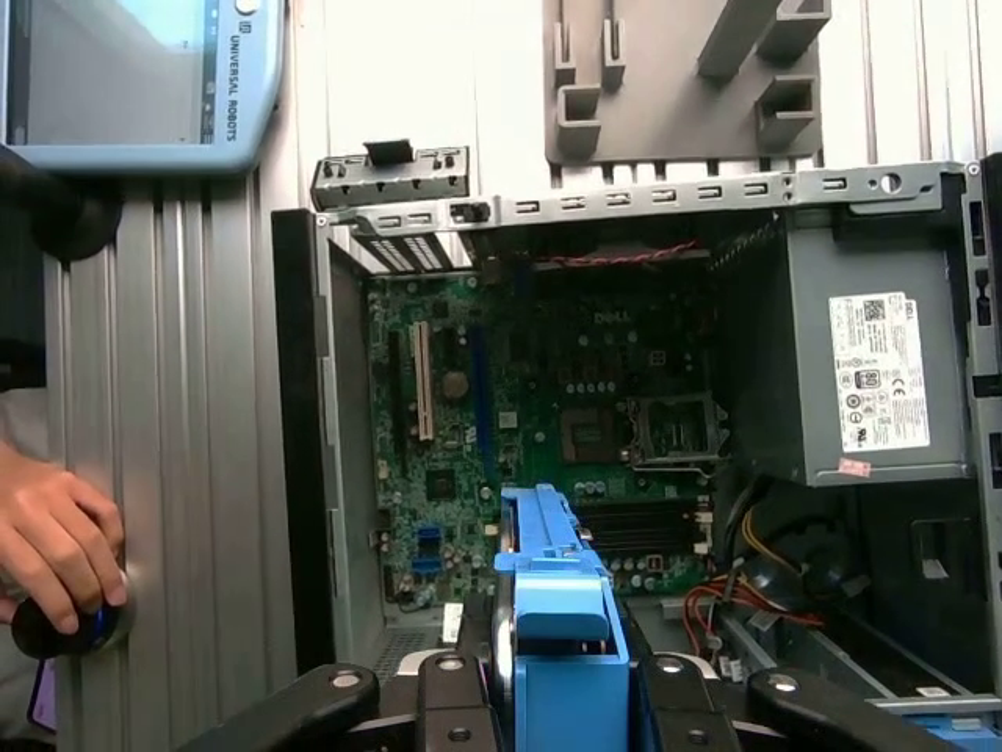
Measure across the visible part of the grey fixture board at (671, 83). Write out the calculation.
Actual span ≈ 19.3 cm
Edge pixels: (545, 83), (819, 83)
Span in the image = 819 - 545 = 274 px
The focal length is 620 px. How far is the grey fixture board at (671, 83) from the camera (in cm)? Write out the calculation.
Distance from the camera = focal length × actual span / span in the image = 620 × 19.3 / 274 = 43.7 cm
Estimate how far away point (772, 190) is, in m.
0.295
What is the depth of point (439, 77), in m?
0.484
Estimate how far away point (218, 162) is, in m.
0.456
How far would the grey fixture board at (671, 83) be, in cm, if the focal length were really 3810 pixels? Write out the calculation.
Distance from the camera = focal length × actual span / span in the image = 3810 × 19.3 / 274 = 268.4 cm
